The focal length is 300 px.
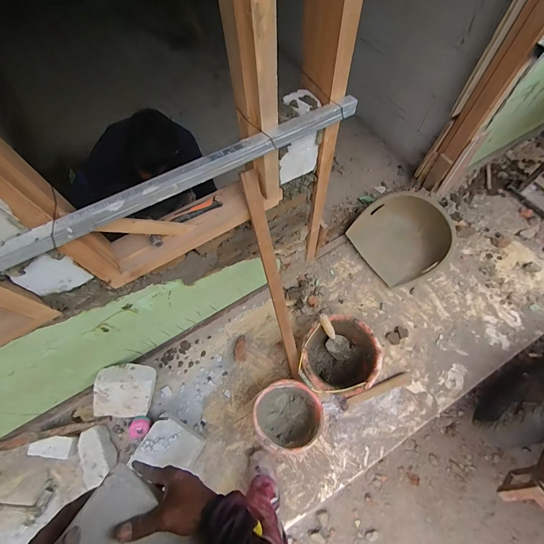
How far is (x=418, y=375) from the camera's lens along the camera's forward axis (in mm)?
1312

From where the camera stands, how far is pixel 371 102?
1752mm

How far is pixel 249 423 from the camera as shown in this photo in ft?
4.113

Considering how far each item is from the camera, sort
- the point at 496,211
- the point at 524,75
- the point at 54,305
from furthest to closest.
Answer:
the point at 496,211
the point at 524,75
the point at 54,305

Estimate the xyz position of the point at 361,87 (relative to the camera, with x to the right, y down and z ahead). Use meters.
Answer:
(0.512, -1.053, 1.728)

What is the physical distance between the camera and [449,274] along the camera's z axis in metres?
1.510

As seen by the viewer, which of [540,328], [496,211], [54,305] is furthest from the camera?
[496,211]

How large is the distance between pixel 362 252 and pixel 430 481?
106.5cm

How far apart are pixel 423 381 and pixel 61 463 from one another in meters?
1.539

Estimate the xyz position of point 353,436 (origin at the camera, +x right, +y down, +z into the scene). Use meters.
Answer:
(0.329, 0.668, 1.229)

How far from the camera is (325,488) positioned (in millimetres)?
1170

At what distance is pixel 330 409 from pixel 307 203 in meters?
0.850

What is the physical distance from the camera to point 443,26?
51.53 inches

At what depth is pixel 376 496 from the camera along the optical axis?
1.304 metres

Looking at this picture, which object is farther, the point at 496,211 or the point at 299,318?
the point at 496,211

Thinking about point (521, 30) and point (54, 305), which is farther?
point (521, 30)

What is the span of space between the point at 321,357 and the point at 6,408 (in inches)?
45.84

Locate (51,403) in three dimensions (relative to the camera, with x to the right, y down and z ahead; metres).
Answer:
(-0.870, 0.521, 1.197)

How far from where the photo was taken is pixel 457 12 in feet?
4.050

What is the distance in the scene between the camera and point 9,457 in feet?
4.160

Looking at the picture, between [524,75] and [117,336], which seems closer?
[117,336]

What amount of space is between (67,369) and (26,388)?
12.1 centimetres

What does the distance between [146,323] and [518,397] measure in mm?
1477
